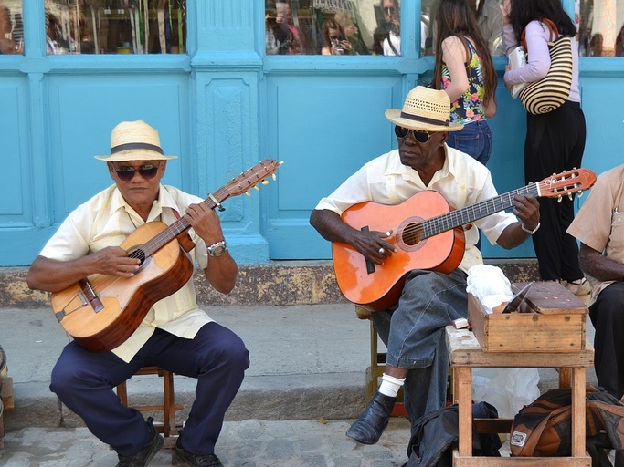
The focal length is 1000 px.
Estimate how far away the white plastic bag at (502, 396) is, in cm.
439.8
